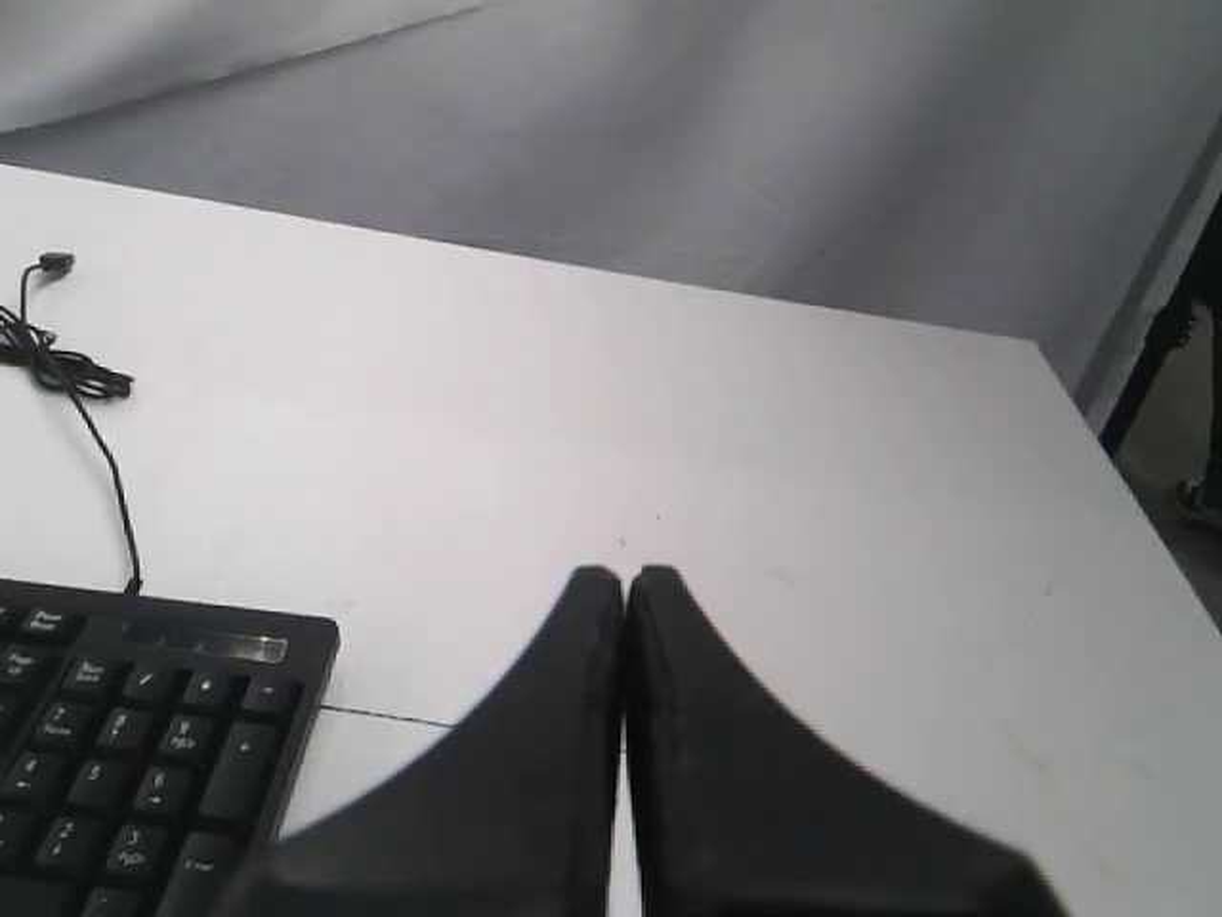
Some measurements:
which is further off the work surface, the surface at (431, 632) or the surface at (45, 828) The surface at (45, 828) is higher.
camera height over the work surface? The camera is at 29.7 centimetres.
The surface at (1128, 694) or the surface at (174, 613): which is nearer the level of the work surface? It's the surface at (1128, 694).
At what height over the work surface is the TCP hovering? The drop is 20.3 centimetres.
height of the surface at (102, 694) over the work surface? Its height is 2.5 centimetres.
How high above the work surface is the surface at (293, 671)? It's 2.2 centimetres up.
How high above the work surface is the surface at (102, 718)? Its height is 2.5 centimetres.
